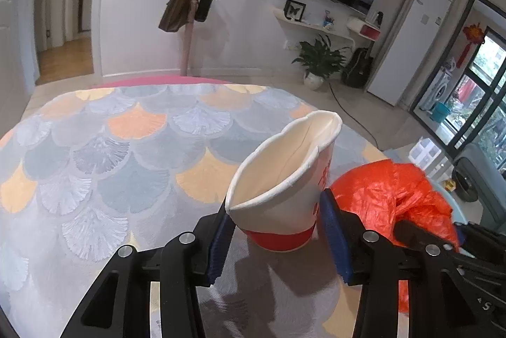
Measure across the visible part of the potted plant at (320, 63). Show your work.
Real size ~ 39.3 cm
Endpoints: (299, 52), (337, 72)
Apparent size = sqrt((337 - 299)**2 + (72 - 52)**2) = 43 px
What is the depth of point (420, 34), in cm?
190.2
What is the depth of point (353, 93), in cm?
239.1
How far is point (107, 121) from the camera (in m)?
0.153
